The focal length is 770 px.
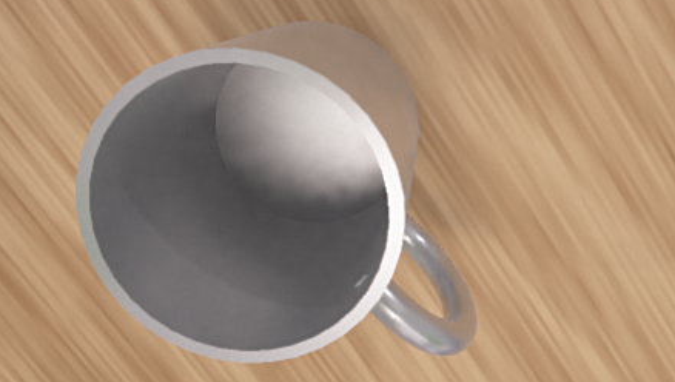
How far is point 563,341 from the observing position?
278 mm

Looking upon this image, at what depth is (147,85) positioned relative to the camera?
16.8 centimetres

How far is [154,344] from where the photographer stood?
11.82 inches

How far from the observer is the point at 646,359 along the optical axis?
0.904ft

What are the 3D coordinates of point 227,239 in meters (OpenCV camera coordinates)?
(-0.033, 0.015, 0.238)

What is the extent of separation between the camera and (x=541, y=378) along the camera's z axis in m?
0.28

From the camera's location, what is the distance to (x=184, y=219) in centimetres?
22.6

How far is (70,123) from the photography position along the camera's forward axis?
0.28m

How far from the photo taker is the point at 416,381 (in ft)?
0.95

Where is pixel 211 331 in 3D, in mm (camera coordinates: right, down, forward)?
(-30, 34, 189)

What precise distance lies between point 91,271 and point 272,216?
0.07 meters
